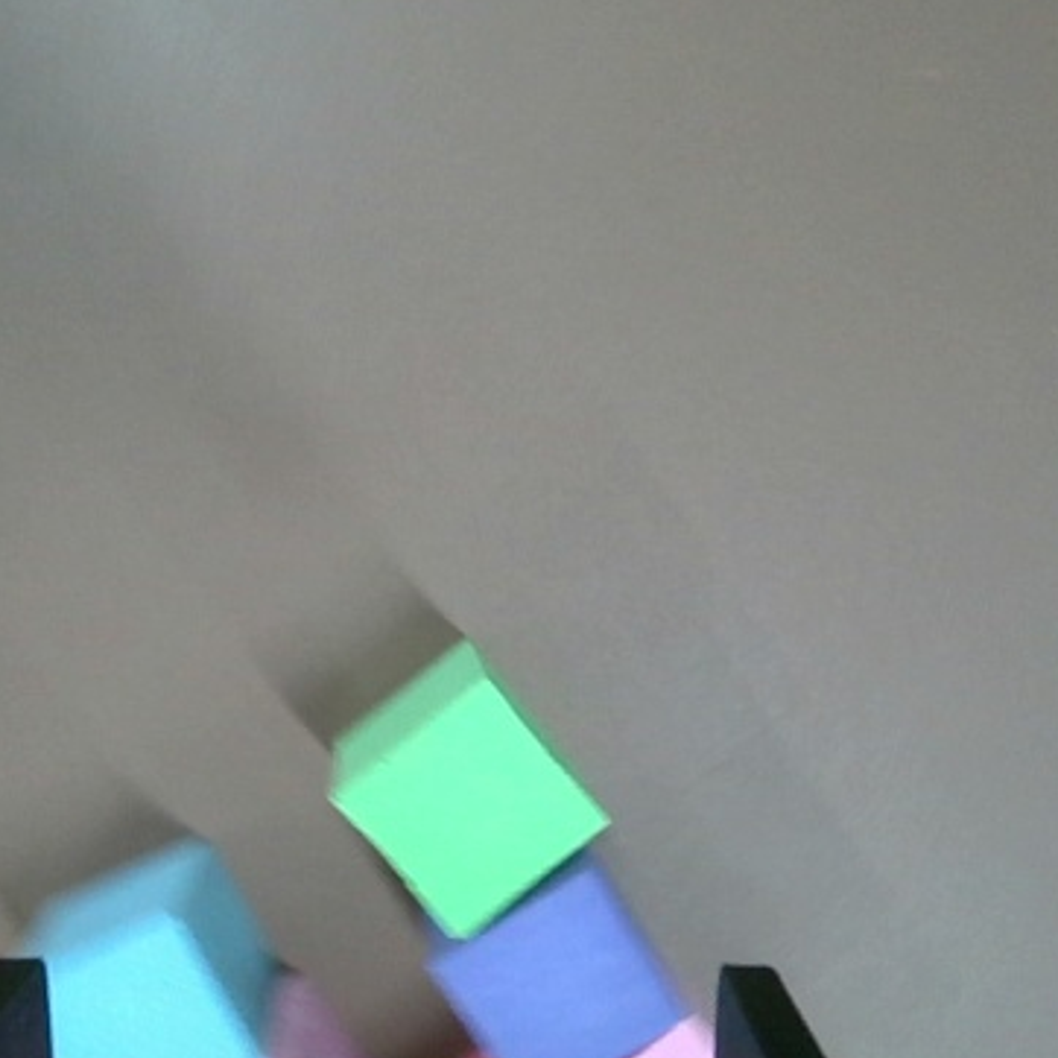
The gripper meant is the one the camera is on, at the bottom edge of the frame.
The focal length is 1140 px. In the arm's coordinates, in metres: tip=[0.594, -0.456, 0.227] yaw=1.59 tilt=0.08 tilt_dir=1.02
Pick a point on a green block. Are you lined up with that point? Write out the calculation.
Green block: pixel (469, 784)
Where the gripper would land: (379, 719)
Gap right in the picture ≈ 0.026 m
Gap up in the picture ≈ -0.013 m
Picture right, in the arm's axes = (cos(yaw), sin(yaw)) = (cos(1.59), sin(1.59)) = (-0.019, 1.000)
Picture up, in the arm's axes = (-sin(yaw), cos(yaw)) = (-1.000, -0.019)
Move = gap right · picture right + gap up · picture up = 0.026 · (-0.019, 1.000) + (-0.013) · (-1.000, -0.019) = (0.013, 0.026) m
Target = tip + move = (0.594, -0.456) + (0.013, 0.026) = (0.607, -0.430) m
Length of the move = √(0.013² + 0.026²) = 0.029 m
Lined up (within 0.02 m)? 0.029 ≥ 0.02, so no
